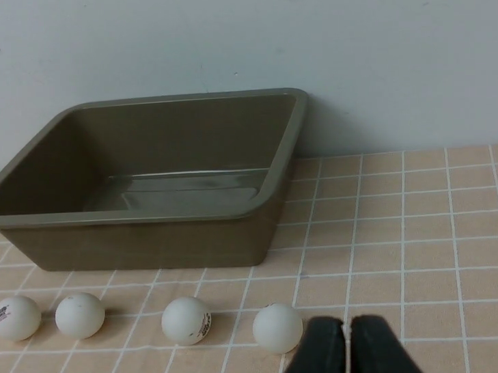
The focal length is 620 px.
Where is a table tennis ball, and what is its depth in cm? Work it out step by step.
Position in the image: (185, 324)
Opposite edges: (161, 321), (210, 321)
Size in pixels = 210 - 161 = 49 px
Physical size ≈ 4.0 cm
Distance from the camera = focal length × physical size / size in pixels = 620 × 4.0 / 49 = 50.6 cm
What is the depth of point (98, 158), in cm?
75.0
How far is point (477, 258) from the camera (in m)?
0.55
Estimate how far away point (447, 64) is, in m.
0.65
